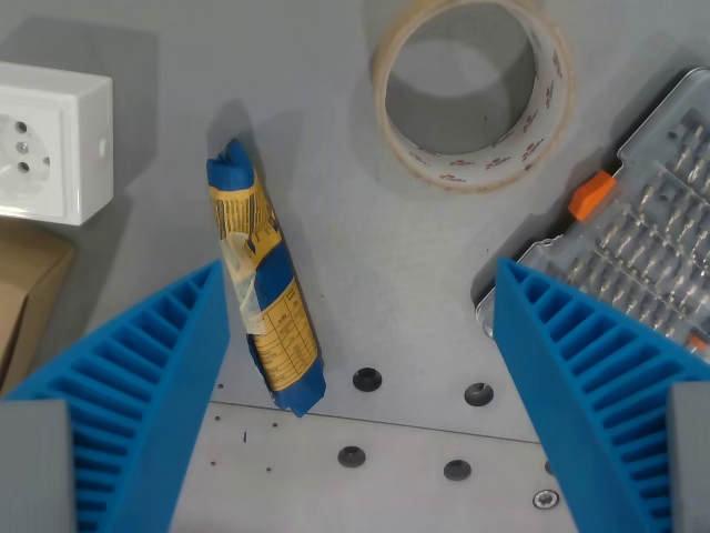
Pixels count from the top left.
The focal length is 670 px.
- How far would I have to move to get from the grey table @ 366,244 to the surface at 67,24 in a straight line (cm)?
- roughly 18.3 cm
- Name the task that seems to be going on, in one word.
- Grasping
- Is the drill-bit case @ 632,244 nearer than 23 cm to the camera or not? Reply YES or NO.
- NO
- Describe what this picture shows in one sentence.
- A gripper with two blue ribbed fingers is above a grey surface holding a crumpled blue and yellow wrapper, a roll of tape, a white power socket, a clear case of bits and part of a brown cardboard box.
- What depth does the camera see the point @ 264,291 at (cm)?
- roughly 34.9 cm
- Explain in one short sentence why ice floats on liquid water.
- Ice floats because it is less dense than liquid water.
